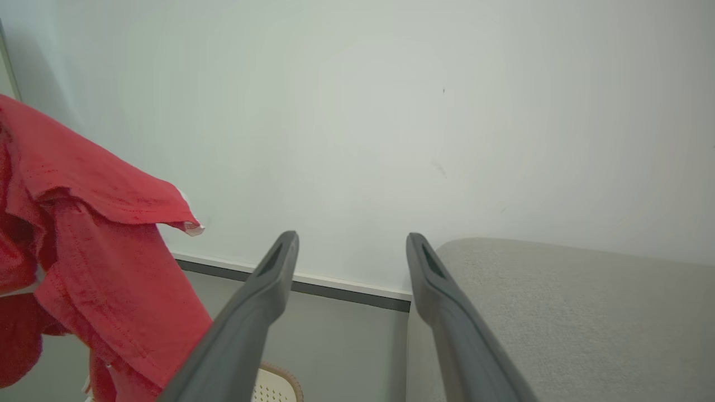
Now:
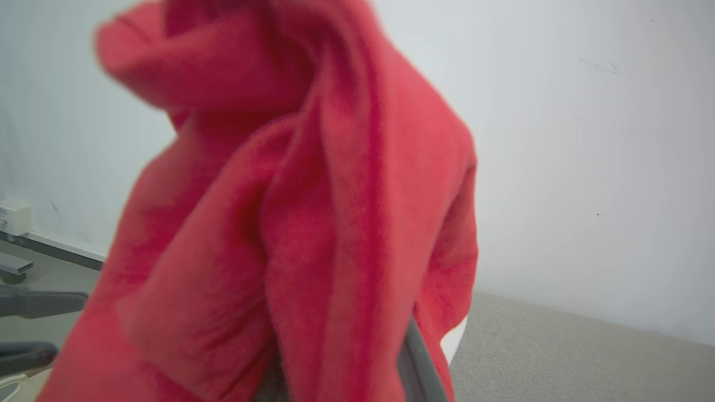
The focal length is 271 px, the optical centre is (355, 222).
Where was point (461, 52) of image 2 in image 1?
out of view
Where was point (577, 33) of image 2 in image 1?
out of view
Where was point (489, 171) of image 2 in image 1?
[571, 105]
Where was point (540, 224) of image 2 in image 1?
[636, 156]
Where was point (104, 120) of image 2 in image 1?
[165, 125]
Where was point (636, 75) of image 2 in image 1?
out of view
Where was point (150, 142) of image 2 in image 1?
[211, 138]
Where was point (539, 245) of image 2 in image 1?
[637, 181]
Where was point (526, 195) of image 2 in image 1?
[617, 126]
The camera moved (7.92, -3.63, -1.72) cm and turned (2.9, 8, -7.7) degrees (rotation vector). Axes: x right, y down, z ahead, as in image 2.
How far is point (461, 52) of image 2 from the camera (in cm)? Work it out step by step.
Match in image 1: out of view, so can't triangulate
Depth by eye ~ 52.5 cm
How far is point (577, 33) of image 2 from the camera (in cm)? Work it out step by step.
Match in image 1: out of view, so can't triangulate
Depth by eye ~ 48.3 cm
